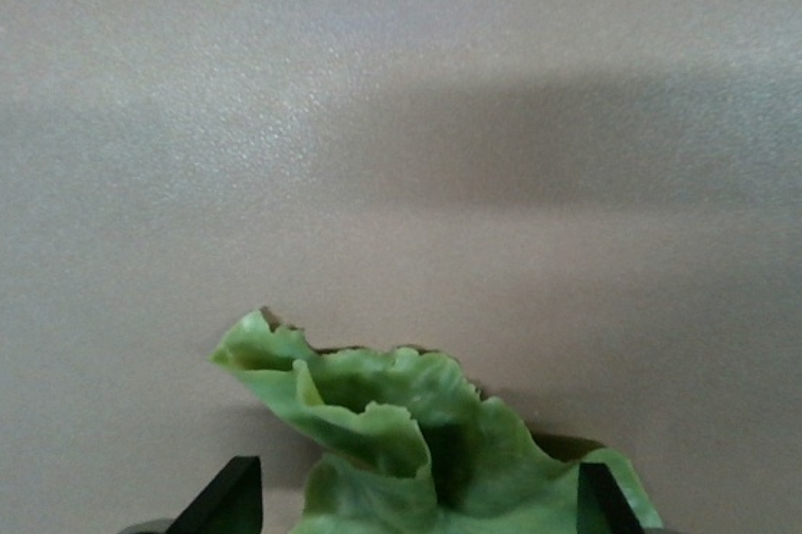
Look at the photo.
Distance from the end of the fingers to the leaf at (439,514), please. 0.3 in
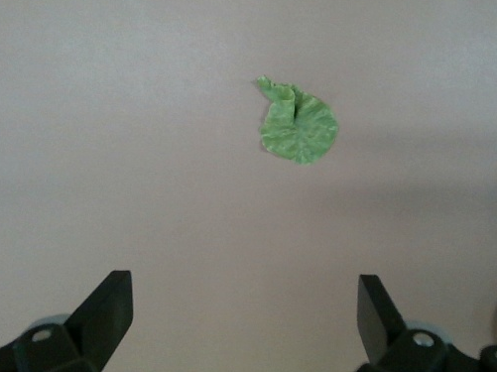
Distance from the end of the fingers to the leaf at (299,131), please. 17.2 in
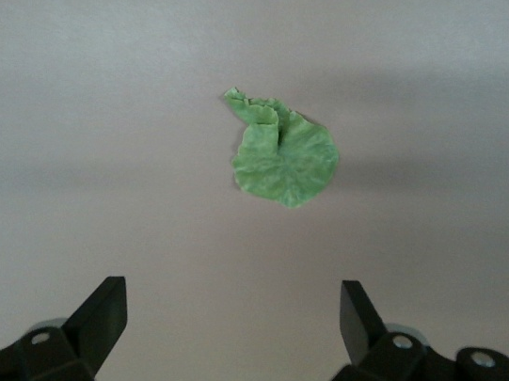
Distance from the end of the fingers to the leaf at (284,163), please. 10.0 in
